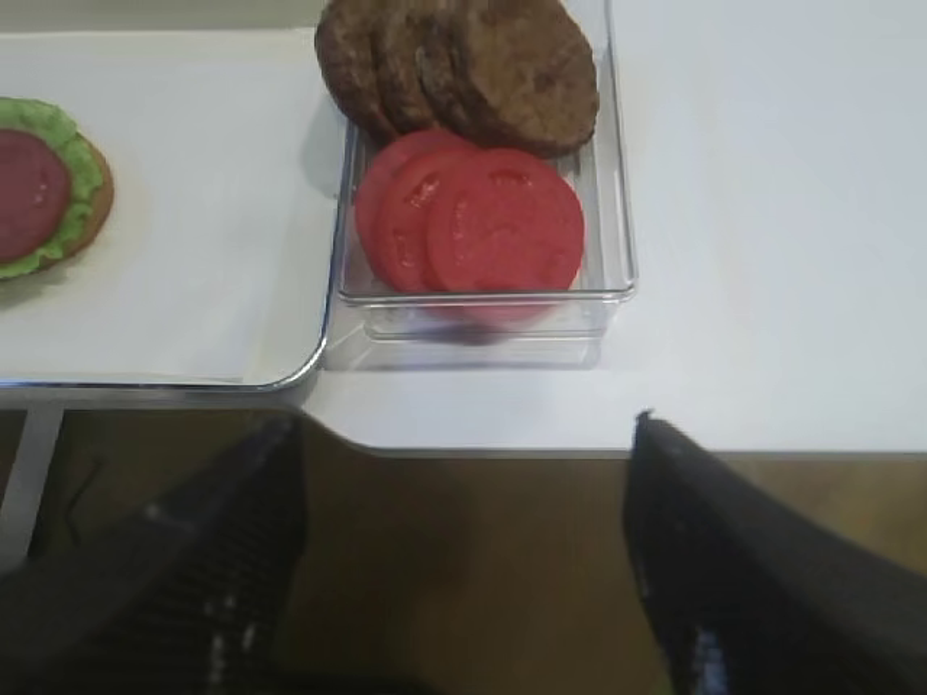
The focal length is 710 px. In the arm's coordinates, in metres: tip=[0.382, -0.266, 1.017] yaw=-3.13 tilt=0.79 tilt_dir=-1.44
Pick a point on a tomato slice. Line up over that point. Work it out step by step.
Tomato slice: pixel (400, 252)
Where the gripper would land: (543, 614)
Gap right in the picture ≈ -0.048 m
Gap up in the picture ≈ 0.136 m
Picture right, in the arm's axes = (cos(yaw), sin(yaw)) = (cos(-3.13), sin(-3.13)) = (-1.000, -0.012)
Picture up, in the arm's axes = (-sin(yaw), cos(yaw)) = (0.012, -1.000)
Move = gap right × picture right + gap up × picture up = -0.048 × (-1.000, -0.012) + 0.136 × (0.012, -1.000) = (0.050, -0.135) m
Target = tip + move = (0.382, -0.266) + (0.050, -0.135) = (0.432, -0.401) m
Distance to move = √(0.050² + (-0.135)²) = 0.144 m
Lined up to begin with (within 0.02 m)? 0.144 ≥ 0.02, so no
